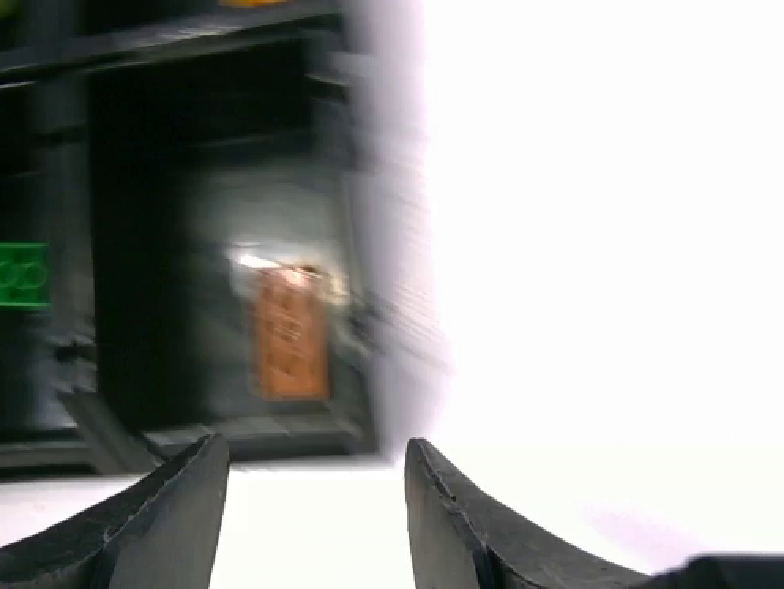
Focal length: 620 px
Q: how far are the fingertips from the orange lego at x=289, y=332? Tell me briefly.

Around 15.7 cm, I'd say.

